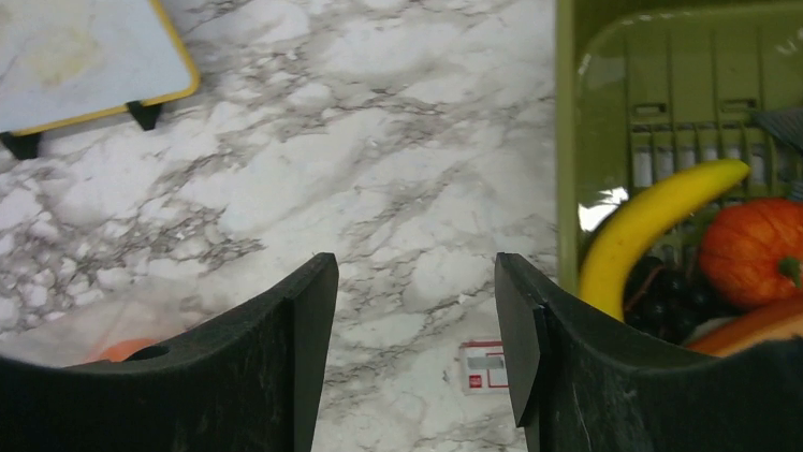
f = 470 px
Query: Work out how far the gripper fingertips are from the yellow banana.
Result: About 24.1 cm
Query: Check the distance from my fingertips to the orange toy pumpkin at (774, 250).
Result: About 25.0 cm
